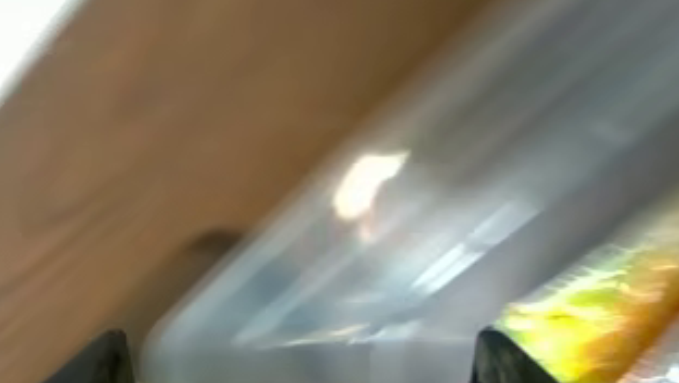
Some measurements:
what is distance of the point at (627,379) to the camera
Round it.
22 centimetres
Compute the depth of the point at (603,240) in camera coordinates. Round it.
24 centimetres
Identify the one closer to the camera: the point at (436,205) or the point at (593,305).
The point at (593,305)
How far is the point at (412,136) from where the picture was taken? Round it.
29 centimetres
Give the depth of the point at (231,223) relative to the camera. Round it.
34 centimetres
distance from the point at (436,205) to the point at (603,240)? Round it.
6 centimetres
I want to know how far the point at (238,251) is from the camera. Round it.
33 centimetres
